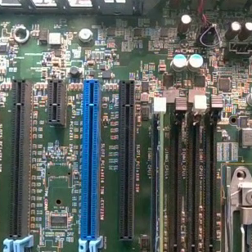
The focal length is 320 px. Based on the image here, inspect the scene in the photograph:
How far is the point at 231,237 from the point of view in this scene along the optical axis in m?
0.18

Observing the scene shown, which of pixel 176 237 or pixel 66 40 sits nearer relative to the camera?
pixel 176 237

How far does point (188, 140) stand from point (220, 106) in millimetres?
28

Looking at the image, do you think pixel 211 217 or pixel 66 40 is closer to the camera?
pixel 211 217

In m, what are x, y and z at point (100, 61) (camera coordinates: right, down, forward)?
(-0.015, -0.039, 0.200)

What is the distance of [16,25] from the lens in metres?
0.20

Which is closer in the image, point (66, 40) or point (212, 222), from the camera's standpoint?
point (212, 222)

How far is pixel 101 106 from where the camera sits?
7.70 inches

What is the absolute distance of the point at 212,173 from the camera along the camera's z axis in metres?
0.18

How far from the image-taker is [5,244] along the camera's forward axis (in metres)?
0.17

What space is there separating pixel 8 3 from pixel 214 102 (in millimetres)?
130

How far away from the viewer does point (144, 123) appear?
193mm

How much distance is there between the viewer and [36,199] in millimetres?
190

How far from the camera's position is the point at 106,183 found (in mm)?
189

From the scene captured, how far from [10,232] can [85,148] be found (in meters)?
0.06

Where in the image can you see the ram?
(160,192)

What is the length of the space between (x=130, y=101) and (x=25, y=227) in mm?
94

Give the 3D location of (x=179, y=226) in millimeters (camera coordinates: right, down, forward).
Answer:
(31, 58, 181)
